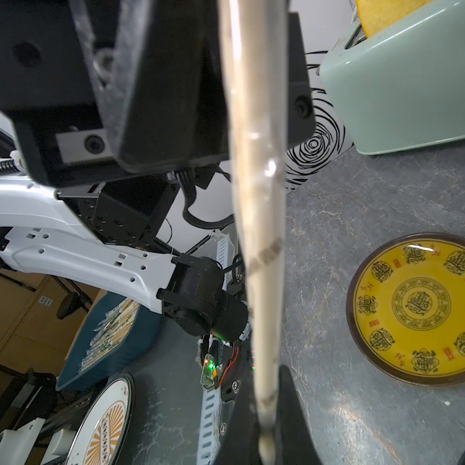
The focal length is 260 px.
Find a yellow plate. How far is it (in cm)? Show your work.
Position in the image: (431, 299)
Endpoints: (416, 234), (446, 384)
Span in pixels = √((446 − 416)² + (384 − 234)²) = 153 px
Actual span ≈ 14.3 cm
Distance = focal length × actual span ÷ span in pixels = 260 × 14.3 ÷ 153 = 24.3 cm
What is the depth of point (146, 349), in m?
0.576
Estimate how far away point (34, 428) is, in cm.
68.4
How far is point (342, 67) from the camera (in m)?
0.339
